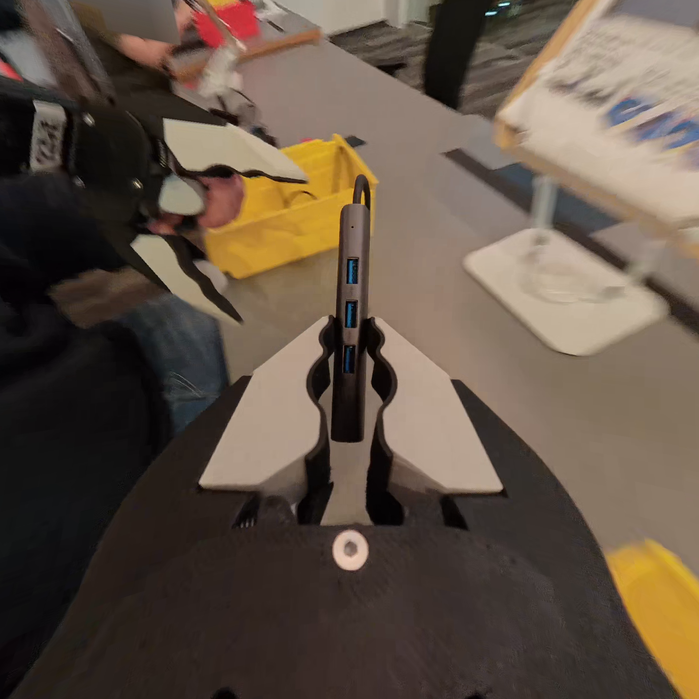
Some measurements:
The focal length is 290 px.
distance from camera to the spot at pixel (520, 29)	326 cm
distance from camera to the spot at pixel (451, 288)	46 cm
distance from camera to the spot at pixel (141, 56)	143 cm
